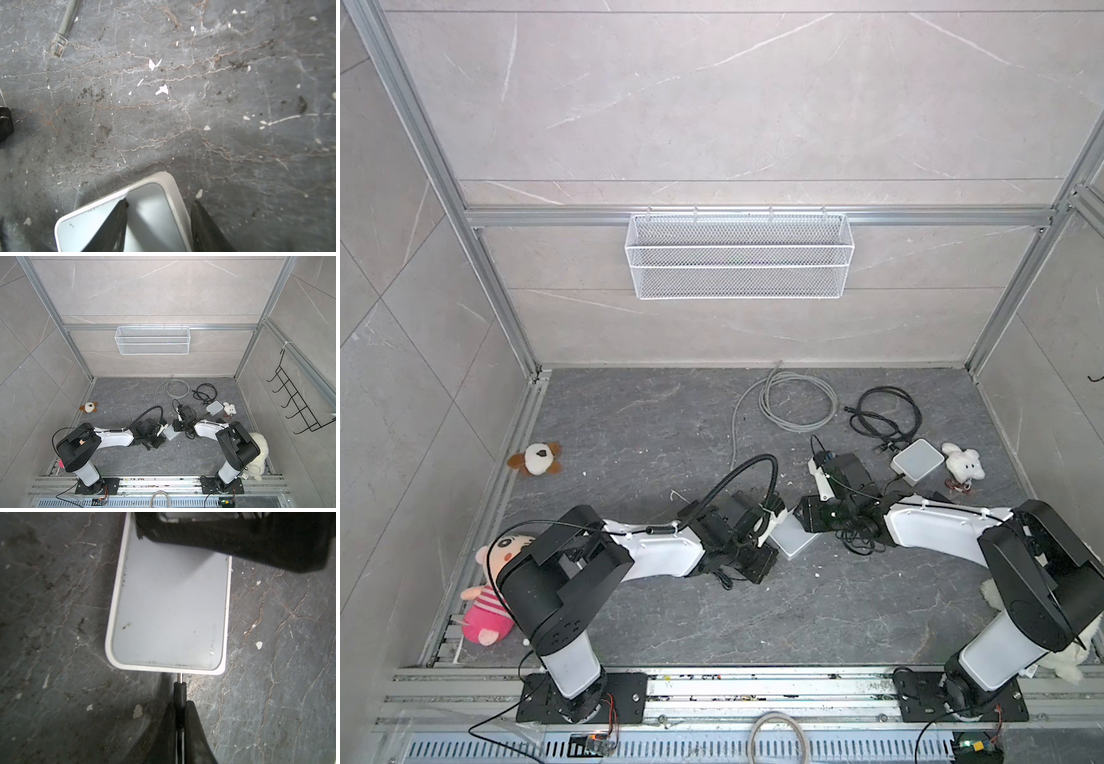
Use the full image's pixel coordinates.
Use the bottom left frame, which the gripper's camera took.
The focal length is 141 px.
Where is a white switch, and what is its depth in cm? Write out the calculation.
Location: (169, 610)
Opposite edges: (113, 589), (228, 608)
Size in the image = √((228 − 113)² + (608 − 589)²) = 117 px
True size ≈ 7.2 cm
Depth = focal length × true size / size in the image = 141 × 7.2 / 117 = 8.7 cm
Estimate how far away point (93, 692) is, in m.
0.083
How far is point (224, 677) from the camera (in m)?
0.114
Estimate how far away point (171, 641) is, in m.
0.083
